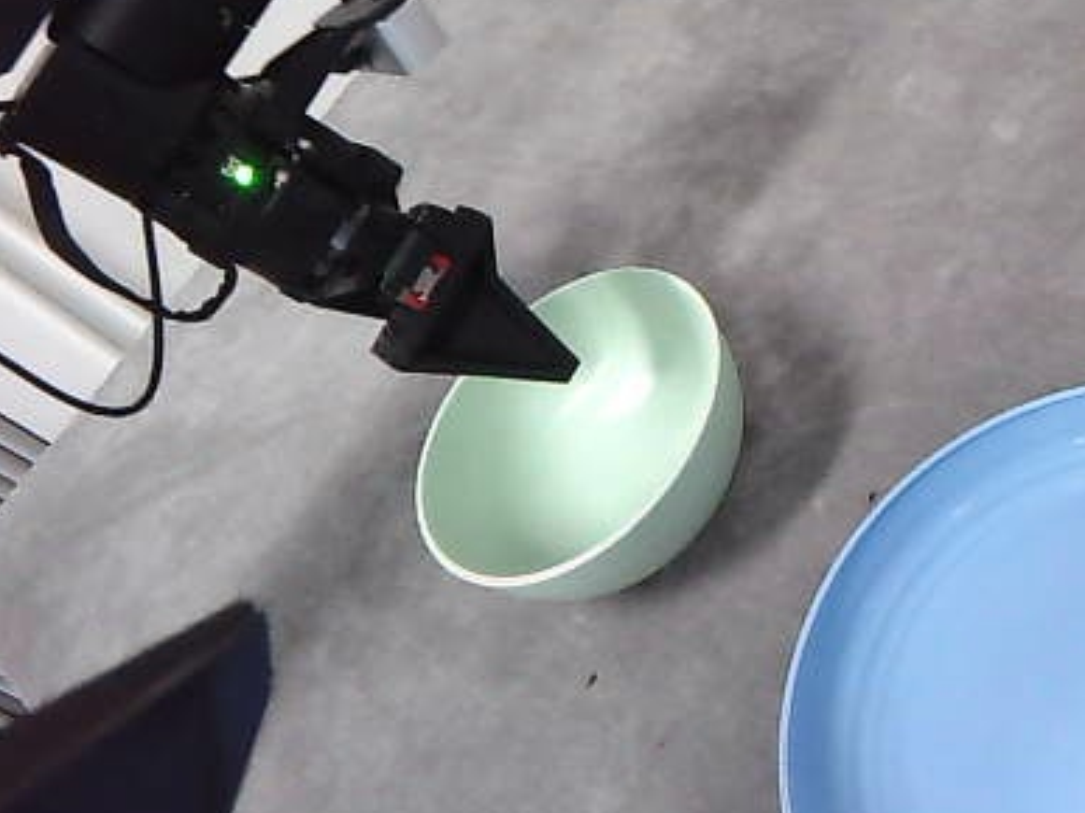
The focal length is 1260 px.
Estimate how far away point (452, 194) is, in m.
0.706
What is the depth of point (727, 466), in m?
0.458
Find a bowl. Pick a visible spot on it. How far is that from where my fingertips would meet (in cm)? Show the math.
Where the fingertips would meet: pixel (741, 638), depth ≈ 12.3 cm
Bowl: pixel (584, 427), depth ≈ 53.0 cm
Ahead = object depth − fingertip depth = 53.0 − 12.3 = 40.7 cm
Right of the fingertips ≈ -6.3 cm
Down from the fingertips ≈ 0.9 cm
Distance = √(ahead² + right² + down²) = √(40.7² + (-6.3)² + 0.9²) = 41.2 cm
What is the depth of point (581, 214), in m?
0.630
